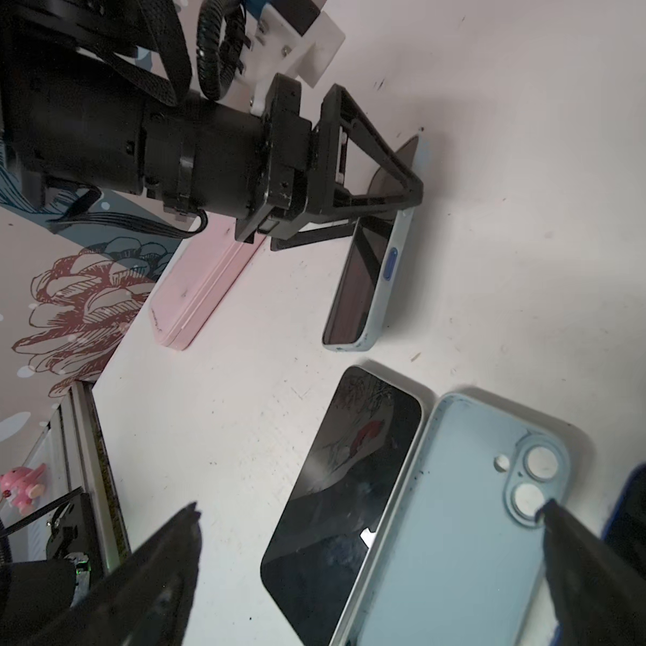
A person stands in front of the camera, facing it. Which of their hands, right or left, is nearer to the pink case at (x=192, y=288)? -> right
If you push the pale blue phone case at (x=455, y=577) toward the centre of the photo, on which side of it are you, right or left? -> right
